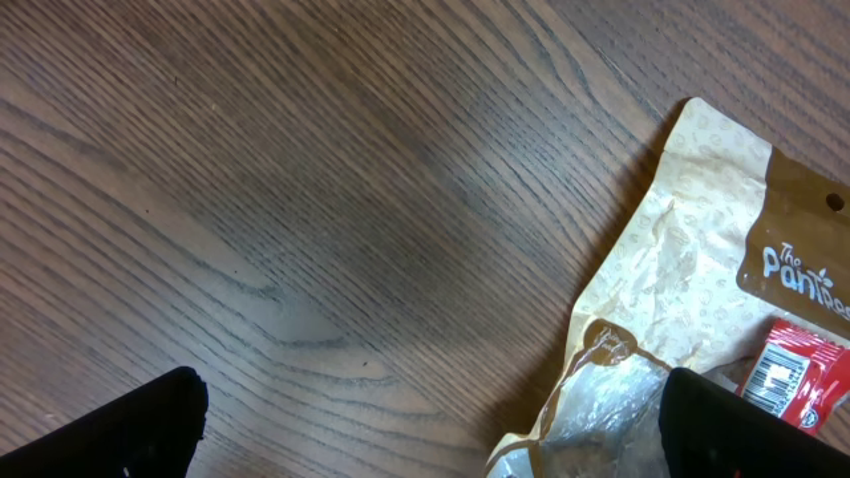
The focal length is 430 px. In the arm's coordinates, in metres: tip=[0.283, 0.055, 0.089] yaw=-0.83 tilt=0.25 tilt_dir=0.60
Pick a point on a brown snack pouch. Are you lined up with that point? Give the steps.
Brown snack pouch: pixel (727, 259)
Where the gripper would land: (418, 268)
Offset right in the image ≈ 0.140 m
Offset up in the image ≈ 0.005 m
Image right, in the arm's axes = (cos(yaw), sin(yaw)) = (cos(-0.83), sin(-0.83)) = (0.675, -0.738)
Image up, in the arm's axes = (-sin(yaw), cos(yaw)) = (0.738, 0.675)
Move = offset right · image right + offset up · image up = 0.140 · (0.675, -0.738) + 0.005 · (0.738, 0.675) = (0.098, -0.100) m
Target = tip + move = (0.283, 0.055) + (0.098, -0.100) = (0.381, -0.045) m
Distance to move = √(0.098² + (-0.100)²) = 0.140 m
Lined up (within 0.02 m)? 0.140 ≥ 0.02, so no
